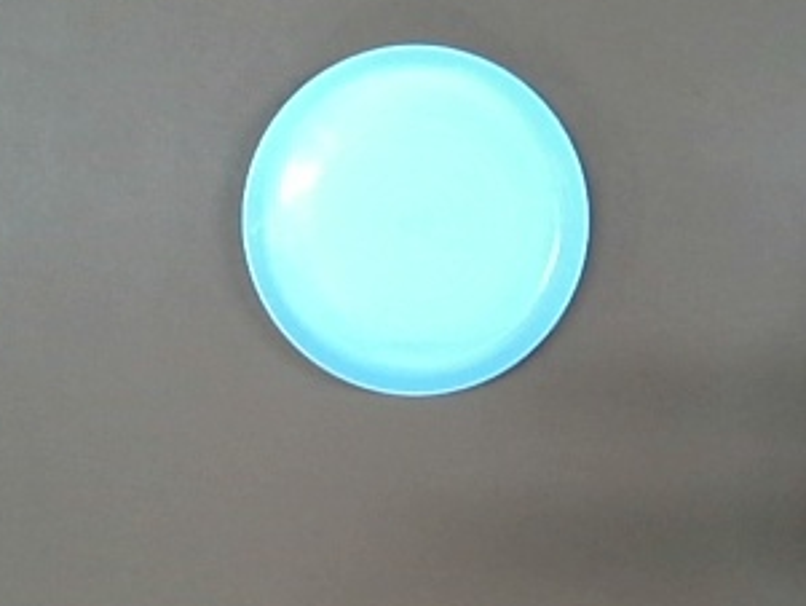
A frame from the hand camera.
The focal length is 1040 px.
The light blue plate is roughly 18.4 cm across.
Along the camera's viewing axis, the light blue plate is 56.9 cm out.
